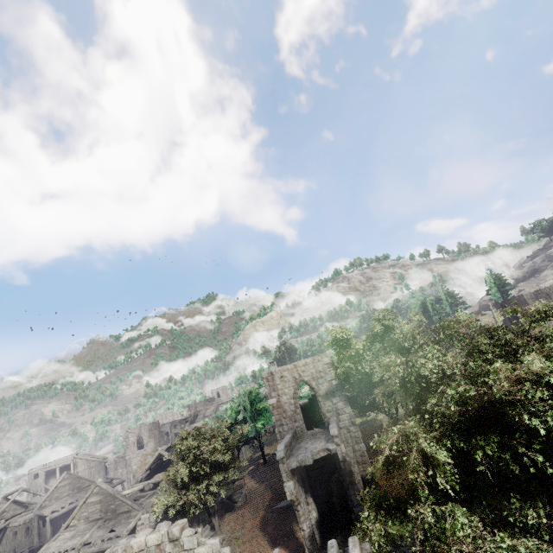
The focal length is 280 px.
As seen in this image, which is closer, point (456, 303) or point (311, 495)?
point (311, 495)

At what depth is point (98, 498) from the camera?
25688 millimetres

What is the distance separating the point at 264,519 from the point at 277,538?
2.42 meters

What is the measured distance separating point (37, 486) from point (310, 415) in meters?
61.3

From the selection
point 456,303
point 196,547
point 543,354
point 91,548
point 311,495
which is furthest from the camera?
point 456,303

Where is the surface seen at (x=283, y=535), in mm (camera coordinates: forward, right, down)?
(18578, 493, 17388)

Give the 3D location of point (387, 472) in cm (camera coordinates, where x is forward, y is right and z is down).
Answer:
(962, 386, 681)

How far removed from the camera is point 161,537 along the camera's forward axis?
11.1 m

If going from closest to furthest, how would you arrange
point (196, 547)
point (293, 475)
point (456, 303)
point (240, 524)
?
point (196, 547), point (293, 475), point (240, 524), point (456, 303)

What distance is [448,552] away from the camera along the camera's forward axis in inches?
267

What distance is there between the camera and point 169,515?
18.4 metres

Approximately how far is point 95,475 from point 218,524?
181 ft

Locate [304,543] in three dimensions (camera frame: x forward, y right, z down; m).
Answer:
(15.03, 1.53, 14.49)

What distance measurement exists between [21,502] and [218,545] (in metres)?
57.0

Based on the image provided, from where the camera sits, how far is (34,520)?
34.4 m

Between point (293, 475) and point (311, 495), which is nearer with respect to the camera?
point (293, 475)

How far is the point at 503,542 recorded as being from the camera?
6965 mm

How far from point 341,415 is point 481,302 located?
74.5m

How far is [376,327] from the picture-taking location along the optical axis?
2183cm

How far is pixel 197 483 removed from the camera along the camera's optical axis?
66.8 ft

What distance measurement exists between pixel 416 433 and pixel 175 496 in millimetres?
19777

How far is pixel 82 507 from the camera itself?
84.8 feet

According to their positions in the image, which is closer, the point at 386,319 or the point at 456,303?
the point at 386,319
